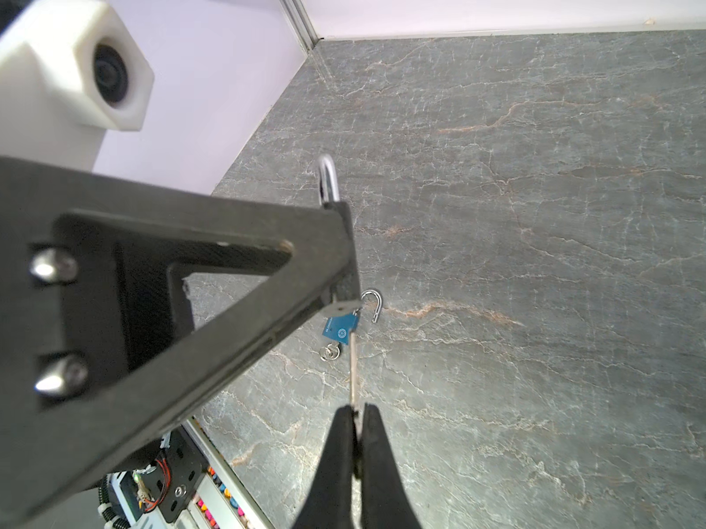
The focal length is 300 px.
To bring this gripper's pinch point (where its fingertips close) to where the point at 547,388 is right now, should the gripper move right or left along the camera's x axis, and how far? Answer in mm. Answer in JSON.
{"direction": "right", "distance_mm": 180}

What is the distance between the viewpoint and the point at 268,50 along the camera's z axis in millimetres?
668

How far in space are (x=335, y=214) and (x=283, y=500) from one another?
1.188 ft

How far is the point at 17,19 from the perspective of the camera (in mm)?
88

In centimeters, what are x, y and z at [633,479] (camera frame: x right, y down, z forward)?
(21.8, 15.7, 23.5)

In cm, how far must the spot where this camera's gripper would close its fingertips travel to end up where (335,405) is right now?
27.3

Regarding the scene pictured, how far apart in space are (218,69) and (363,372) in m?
0.628

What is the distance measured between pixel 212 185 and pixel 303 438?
0.542 metres

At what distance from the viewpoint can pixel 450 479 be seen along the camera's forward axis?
0.280 m

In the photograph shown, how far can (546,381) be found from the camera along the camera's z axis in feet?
0.916

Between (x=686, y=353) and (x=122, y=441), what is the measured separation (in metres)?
0.377

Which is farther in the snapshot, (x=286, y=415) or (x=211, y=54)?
(x=211, y=54)

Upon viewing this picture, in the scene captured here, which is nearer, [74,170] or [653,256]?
[74,170]

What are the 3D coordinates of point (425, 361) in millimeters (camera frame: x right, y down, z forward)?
(79, 98, 327)

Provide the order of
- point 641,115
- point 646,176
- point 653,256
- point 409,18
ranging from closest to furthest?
point 653,256, point 646,176, point 641,115, point 409,18

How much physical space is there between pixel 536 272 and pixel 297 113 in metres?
0.520

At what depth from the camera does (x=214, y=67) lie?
1.959 ft

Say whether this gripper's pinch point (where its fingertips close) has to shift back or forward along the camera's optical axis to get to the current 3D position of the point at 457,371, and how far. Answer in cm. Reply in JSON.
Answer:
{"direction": "forward", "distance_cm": 21.5}

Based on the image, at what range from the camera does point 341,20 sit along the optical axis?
0.641 metres

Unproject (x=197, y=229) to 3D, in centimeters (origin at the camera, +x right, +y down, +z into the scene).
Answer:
(-3.7, -0.8, 7.2)

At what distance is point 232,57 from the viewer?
615 mm

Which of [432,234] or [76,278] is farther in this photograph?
[432,234]

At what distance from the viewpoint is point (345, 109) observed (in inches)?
21.66

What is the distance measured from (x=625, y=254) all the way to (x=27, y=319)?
405mm

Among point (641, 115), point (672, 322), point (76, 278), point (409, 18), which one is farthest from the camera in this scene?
point (409, 18)

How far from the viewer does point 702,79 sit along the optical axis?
1.063ft

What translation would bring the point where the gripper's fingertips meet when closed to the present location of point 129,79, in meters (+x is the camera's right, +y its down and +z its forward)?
(-0.085, -0.114, 0.017)
